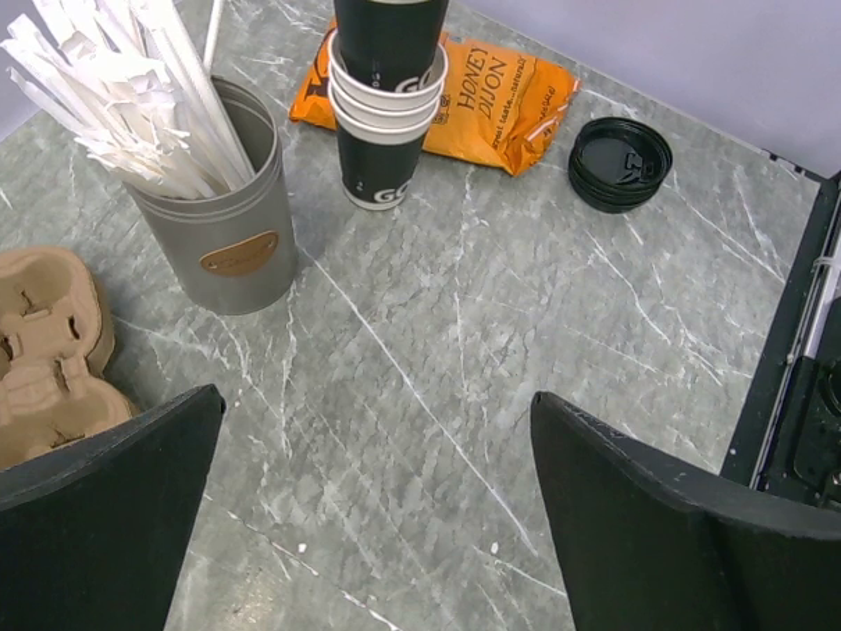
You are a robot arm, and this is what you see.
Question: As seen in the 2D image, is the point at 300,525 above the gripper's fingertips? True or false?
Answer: False.

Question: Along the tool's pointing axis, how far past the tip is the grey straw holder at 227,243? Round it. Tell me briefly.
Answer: That'd be 8 inches.

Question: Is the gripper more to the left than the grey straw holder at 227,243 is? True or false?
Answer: false

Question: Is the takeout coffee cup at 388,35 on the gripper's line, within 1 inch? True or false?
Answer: true

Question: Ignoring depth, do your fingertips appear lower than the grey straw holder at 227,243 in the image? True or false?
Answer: True.

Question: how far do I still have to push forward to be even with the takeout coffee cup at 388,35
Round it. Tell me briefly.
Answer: That'd be 11 inches.

